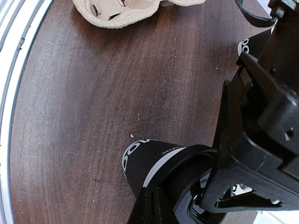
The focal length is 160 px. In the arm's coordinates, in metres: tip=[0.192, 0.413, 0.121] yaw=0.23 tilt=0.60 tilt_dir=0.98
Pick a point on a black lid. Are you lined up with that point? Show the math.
Black lid: at (205, 163)
Spot straight below the gripper: (138, 179)
Error right in the image ≈ 0.037 m
Error up in the image ≈ 0.017 m
Image right, in the arm's axes = (cos(yaw), sin(yaw)) = (cos(0.23), sin(0.23)) = (0.974, 0.228)
Image up, in the arm's axes = (-sin(yaw), cos(yaw)) = (-0.228, 0.974)
Move = error right * image right + error up * image up = 0.037 * (0.974, 0.228) + 0.017 * (-0.228, 0.974) = (0.032, 0.025) m
New position = tip + move = (0.192, 0.413) + (0.032, 0.025) = (0.224, 0.438) m
Distance to move = sqrt(0.032^2 + 0.025^2) = 0.041 m
Lined up (within 0.02 m)? 0.041 >= 0.02, so no
